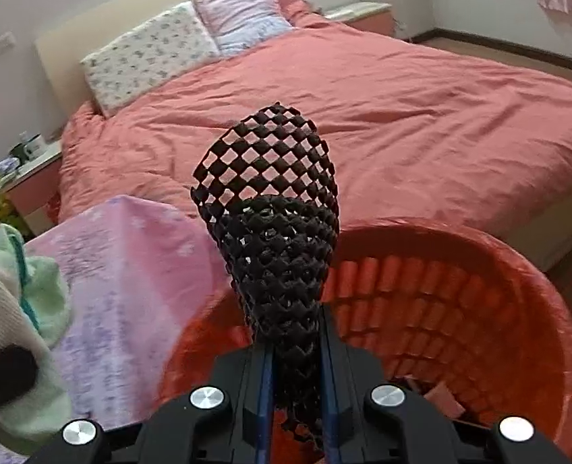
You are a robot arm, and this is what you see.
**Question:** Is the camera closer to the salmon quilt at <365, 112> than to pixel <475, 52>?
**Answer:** Yep.

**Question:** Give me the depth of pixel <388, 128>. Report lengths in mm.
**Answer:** 940 mm or so.

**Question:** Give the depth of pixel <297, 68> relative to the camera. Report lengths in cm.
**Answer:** Its depth is about 149.9 cm.

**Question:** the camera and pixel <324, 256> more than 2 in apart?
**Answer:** Yep.

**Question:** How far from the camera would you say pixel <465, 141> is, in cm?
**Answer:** It's roughly 79.3 cm from the lens.

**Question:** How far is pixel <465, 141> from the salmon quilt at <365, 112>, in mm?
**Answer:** 305 mm

